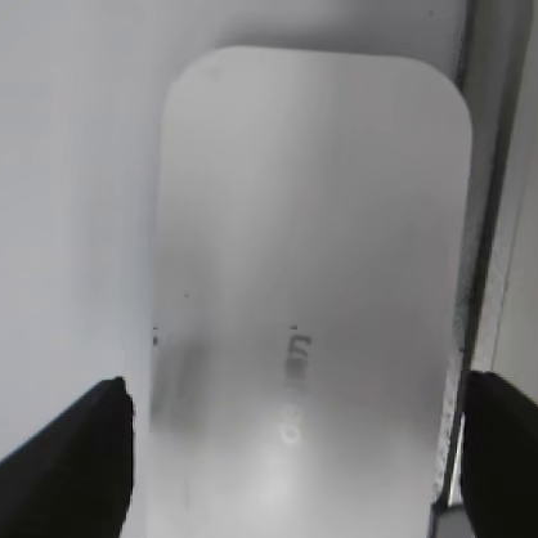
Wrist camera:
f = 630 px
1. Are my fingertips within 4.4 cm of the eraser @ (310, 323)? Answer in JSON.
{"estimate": true}
